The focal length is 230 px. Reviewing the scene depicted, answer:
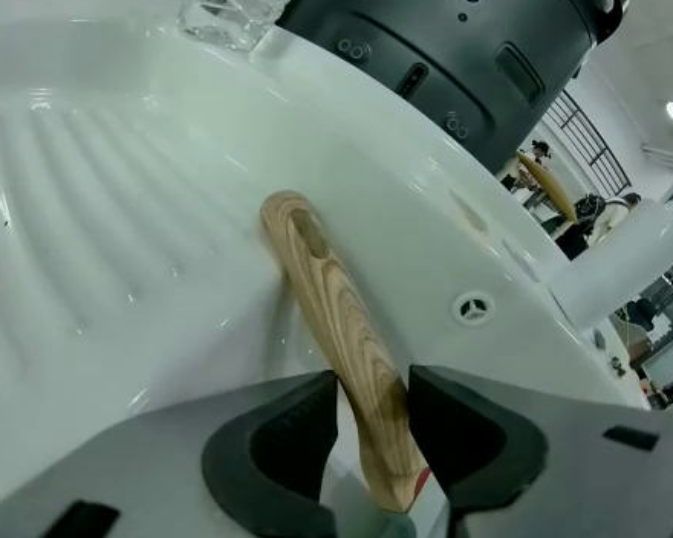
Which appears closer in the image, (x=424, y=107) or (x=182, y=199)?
(x=182, y=199)

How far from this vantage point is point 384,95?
0.16 m

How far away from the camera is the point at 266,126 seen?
0.11m

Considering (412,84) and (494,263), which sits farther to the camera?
(412,84)

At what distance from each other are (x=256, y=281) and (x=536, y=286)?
169 millimetres

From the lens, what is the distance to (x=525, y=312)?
0.383 ft

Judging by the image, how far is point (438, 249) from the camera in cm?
11.8

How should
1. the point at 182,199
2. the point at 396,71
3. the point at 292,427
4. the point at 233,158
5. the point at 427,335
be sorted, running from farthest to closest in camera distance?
1. the point at 396,71
2. the point at 427,335
3. the point at 233,158
4. the point at 182,199
5. the point at 292,427

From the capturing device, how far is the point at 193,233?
3.51 inches

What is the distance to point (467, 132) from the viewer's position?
1.133ft

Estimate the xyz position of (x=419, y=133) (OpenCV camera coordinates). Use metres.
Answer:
(0.065, -0.111, 0.162)

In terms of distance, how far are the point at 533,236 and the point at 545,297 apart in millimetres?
77

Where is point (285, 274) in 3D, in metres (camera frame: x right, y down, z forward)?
(-0.023, 0.002, 0.103)

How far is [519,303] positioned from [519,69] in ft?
1.48

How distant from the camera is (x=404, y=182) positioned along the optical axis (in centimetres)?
10.8

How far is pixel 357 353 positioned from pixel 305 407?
33 mm

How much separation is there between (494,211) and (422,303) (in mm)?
111

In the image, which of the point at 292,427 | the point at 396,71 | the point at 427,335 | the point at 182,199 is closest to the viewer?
the point at 292,427

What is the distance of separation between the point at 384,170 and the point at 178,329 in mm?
110

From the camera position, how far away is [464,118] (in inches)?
13.00

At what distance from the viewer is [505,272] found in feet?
0.37

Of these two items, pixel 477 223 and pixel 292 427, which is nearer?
pixel 292 427

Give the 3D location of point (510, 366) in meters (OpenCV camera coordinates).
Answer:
(0.125, 0.074, 0.135)
